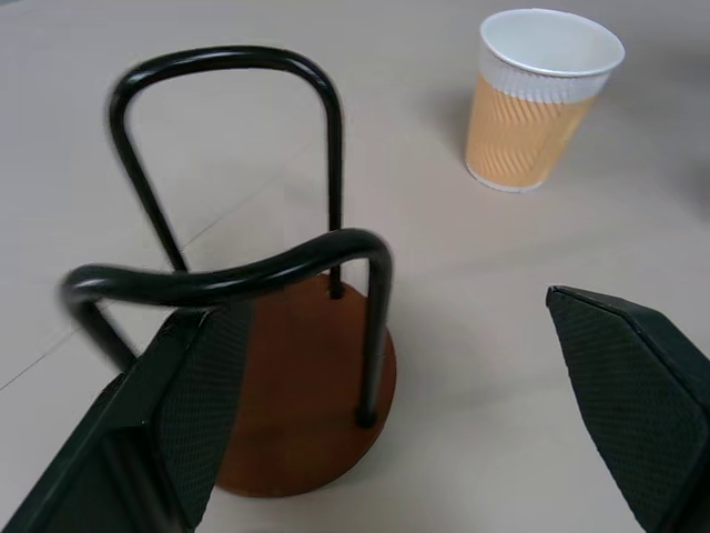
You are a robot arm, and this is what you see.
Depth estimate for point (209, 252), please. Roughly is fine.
Approximately 25cm.
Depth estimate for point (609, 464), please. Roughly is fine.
Approximately 8cm.
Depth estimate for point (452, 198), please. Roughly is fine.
Approximately 28cm.
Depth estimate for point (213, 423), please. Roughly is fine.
Approximately 8cm.
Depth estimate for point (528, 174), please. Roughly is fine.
Approximately 27cm.
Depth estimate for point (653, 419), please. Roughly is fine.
Approximately 7cm.
